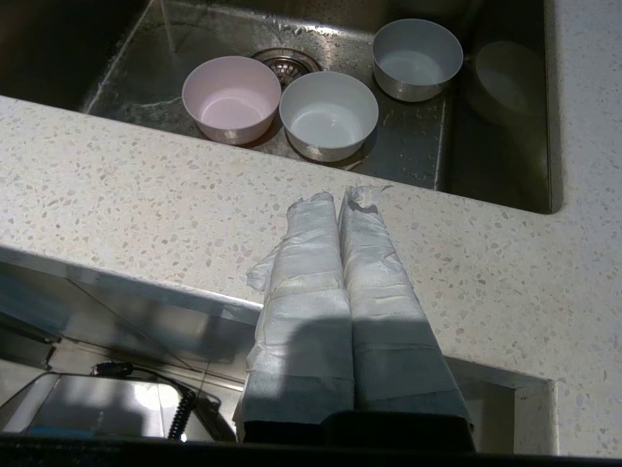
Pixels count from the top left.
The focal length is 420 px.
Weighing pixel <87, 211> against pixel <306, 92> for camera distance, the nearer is pixel <87, 211>.
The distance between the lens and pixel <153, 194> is 23.9 centimetres.
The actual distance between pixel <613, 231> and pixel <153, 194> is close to 27.1 centimetres.
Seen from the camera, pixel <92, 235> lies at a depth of 22.7 centimetres.
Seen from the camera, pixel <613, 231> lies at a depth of 25.0 centimetres.
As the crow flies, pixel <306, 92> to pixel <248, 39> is 14.6 centimetres.
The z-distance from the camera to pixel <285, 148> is 54.6 centimetres.
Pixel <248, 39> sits 61.2 centimetres from the camera.
